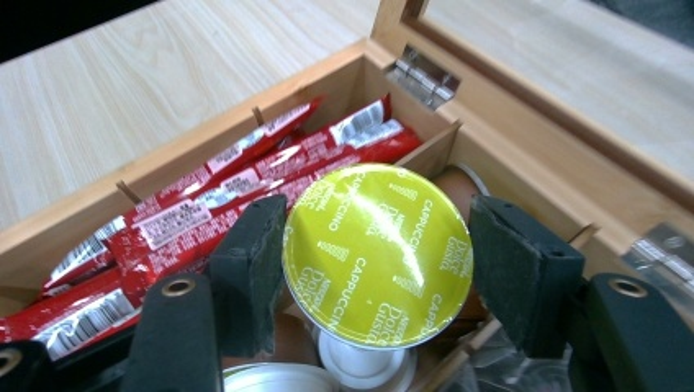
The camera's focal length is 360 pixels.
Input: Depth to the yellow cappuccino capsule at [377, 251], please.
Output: 8.2 cm
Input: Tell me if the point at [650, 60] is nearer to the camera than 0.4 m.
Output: Yes
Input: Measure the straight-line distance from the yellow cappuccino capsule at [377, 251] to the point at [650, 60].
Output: 34.3 cm
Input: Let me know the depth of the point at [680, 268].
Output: 12.6 cm
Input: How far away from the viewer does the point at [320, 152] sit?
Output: 17.3 cm
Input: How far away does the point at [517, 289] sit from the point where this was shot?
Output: 7.4 cm
